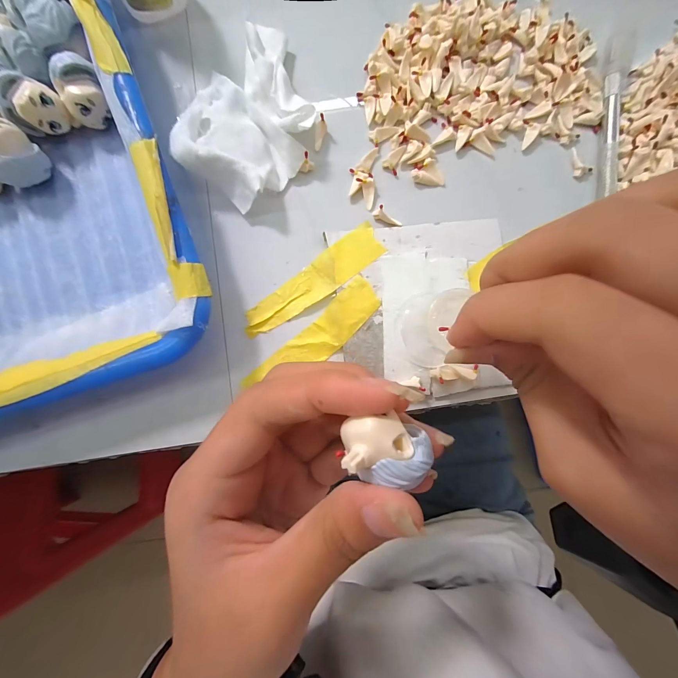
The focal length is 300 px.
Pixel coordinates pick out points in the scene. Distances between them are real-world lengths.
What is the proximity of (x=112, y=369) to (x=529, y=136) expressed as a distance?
243 mm

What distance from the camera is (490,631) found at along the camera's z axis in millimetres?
199

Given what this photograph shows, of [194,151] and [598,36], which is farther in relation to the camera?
[598,36]

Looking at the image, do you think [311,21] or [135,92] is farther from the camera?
[311,21]

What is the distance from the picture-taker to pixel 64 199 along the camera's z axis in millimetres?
155

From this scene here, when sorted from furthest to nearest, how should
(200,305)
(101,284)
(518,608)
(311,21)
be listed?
(518,608)
(311,21)
(101,284)
(200,305)

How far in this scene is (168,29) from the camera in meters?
0.169

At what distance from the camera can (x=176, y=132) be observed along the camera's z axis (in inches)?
5.68

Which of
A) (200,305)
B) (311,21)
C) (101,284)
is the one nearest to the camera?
(200,305)

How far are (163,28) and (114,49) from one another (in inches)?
2.29

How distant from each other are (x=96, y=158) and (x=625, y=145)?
11.21 inches

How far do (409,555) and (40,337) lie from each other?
0.291 metres

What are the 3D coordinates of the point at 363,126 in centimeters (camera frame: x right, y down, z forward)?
(1.4, -12.0, 16.8)

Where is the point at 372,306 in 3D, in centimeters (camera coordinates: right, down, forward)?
(1.7, -1.7, 15.5)

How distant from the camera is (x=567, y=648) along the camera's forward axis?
17.9 centimetres

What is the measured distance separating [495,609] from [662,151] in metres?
0.307

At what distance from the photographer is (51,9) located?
134 millimetres

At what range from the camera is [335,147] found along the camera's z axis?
0.166 metres

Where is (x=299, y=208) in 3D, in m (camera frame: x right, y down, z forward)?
(-0.022, -0.071, 0.162)

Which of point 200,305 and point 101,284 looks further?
point 101,284

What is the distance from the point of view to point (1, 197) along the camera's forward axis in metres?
0.153

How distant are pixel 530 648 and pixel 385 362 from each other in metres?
0.207

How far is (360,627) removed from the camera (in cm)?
19.0
